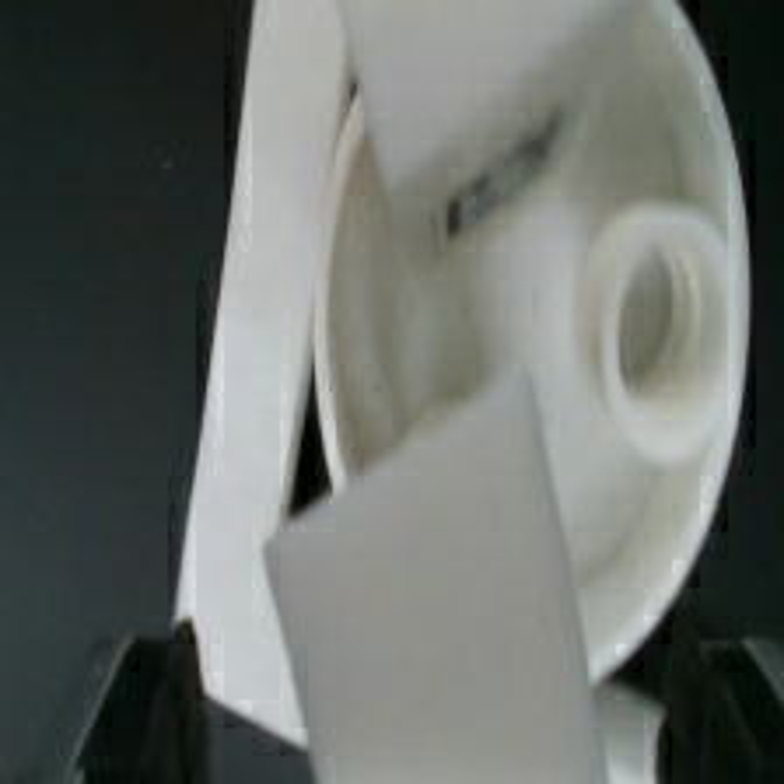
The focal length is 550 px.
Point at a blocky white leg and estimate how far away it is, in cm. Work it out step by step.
Position in the image: (439, 596)
Edges: (283, 630), (568, 573)
Size in pixels = √((568 - 283)² + (630 - 573)²) = 291 px
Physical size ≈ 3.7 cm
Distance = focal length × physical size / size in pixels = 550 × 3.7 / 291 = 7.0 cm
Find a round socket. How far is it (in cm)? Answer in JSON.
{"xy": [666, 334], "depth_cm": 15.3}
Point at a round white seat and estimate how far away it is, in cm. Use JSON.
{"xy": [526, 246], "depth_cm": 15.1}
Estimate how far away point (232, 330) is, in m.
0.133
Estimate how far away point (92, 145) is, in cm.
15.6
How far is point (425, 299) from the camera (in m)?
0.153
